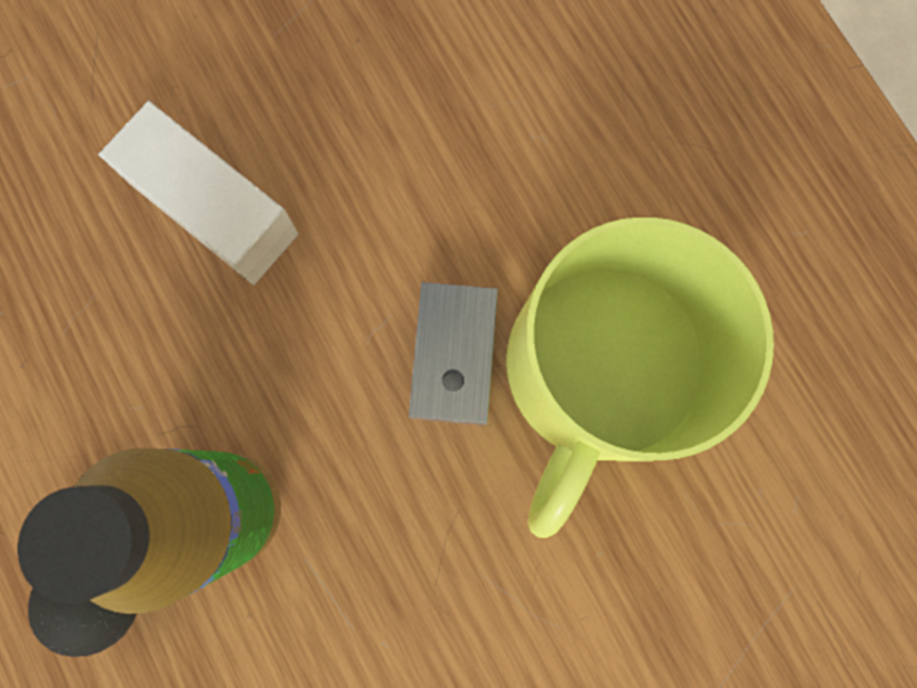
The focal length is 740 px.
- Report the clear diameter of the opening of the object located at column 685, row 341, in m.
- 0.09 m
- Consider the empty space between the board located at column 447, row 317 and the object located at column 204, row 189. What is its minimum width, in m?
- 0.07 m
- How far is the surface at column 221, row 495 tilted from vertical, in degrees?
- 1 degree
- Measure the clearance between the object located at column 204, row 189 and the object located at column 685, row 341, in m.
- 0.11 m
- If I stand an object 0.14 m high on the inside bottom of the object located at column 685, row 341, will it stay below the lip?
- Nope
